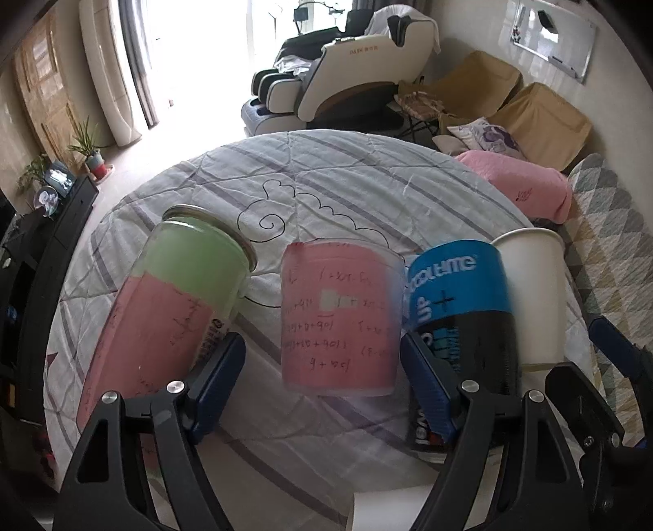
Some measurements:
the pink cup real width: 5.8 cm
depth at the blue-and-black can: 10.5 cm
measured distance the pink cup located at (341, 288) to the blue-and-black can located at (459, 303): 5.7 cm
